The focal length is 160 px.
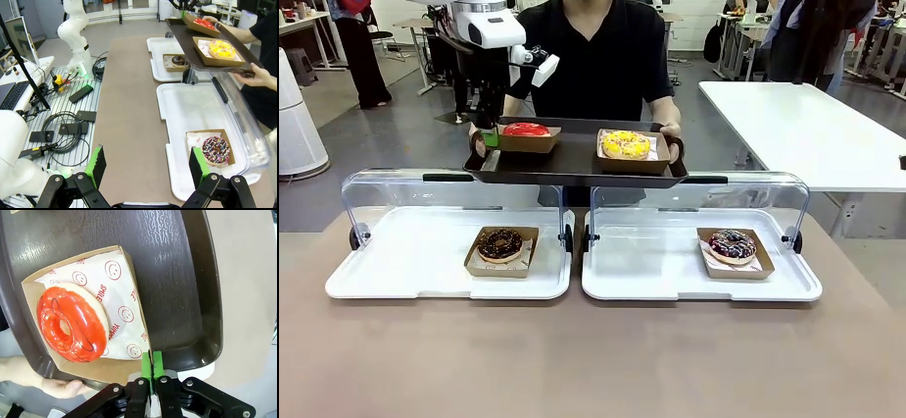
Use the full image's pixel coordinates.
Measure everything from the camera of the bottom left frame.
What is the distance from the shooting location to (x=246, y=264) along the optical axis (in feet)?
1.141

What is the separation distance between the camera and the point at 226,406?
0.070 m

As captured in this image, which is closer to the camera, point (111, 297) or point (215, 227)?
point (111, 297)

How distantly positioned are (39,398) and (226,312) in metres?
3.119

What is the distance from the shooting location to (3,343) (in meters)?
1.837

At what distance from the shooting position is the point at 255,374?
500mm

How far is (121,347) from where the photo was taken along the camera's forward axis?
0.190m

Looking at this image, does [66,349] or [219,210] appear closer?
[66,349]

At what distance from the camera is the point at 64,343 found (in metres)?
0.167

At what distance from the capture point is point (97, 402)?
0.084 metres

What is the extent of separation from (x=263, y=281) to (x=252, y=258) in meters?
0.076

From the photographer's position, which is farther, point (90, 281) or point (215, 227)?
point (215, 227)

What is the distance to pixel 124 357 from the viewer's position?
7.74 inches

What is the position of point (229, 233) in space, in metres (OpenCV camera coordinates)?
(0.222, -0.197, 0.323)

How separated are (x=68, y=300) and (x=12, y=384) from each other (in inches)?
137.26

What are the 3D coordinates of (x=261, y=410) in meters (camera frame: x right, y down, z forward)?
(1.784, 1.385, 1.566)

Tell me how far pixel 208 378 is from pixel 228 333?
7.39 inches
